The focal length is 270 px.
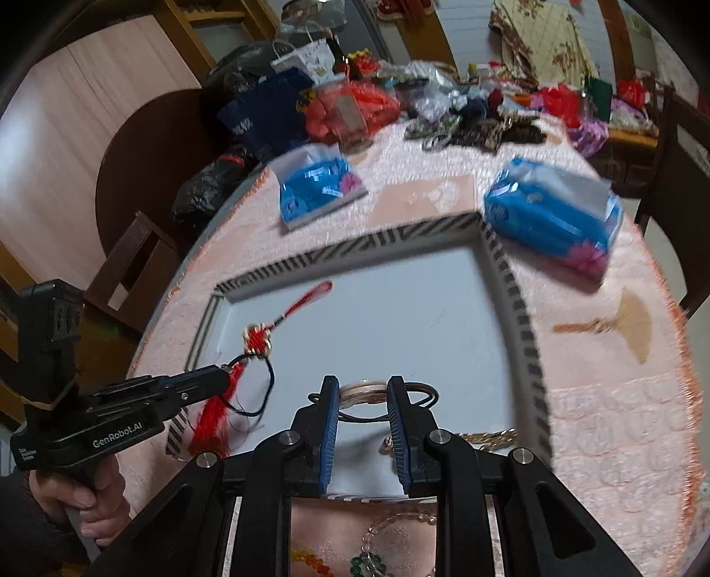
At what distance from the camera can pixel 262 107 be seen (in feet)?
1.847

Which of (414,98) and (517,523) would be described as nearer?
(517,523)

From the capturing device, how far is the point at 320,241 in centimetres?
35.5

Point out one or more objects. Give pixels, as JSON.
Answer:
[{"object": "green bead strand", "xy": [368, 566]}, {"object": "orange bead strand", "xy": [311, 562]}, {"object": "clear bead bracelet", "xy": [400, 522]}, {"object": "small fan", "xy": [621, 323]}, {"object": "gold chain", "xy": [488, 437]}]

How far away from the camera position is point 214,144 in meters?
1.023

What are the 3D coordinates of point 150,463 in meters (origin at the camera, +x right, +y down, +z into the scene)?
(-0.284, 0.203, 0.253)

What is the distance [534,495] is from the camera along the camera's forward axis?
0.159 ft

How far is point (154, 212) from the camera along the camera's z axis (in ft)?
2.556

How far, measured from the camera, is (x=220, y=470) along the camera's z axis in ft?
0.211

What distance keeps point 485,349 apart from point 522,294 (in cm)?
5.1

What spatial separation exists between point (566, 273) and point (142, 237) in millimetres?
1103

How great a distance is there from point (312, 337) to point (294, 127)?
2.201 feet

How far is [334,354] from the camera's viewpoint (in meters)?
0.242

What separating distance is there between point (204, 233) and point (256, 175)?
10.32 inches

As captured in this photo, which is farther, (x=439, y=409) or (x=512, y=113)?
(x=512, y=113)

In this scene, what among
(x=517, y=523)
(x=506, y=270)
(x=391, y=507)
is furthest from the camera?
(x=506, y=270)

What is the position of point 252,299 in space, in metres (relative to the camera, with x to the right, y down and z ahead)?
(-0.135, -0.021, 0.335)

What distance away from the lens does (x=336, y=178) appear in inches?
14.46
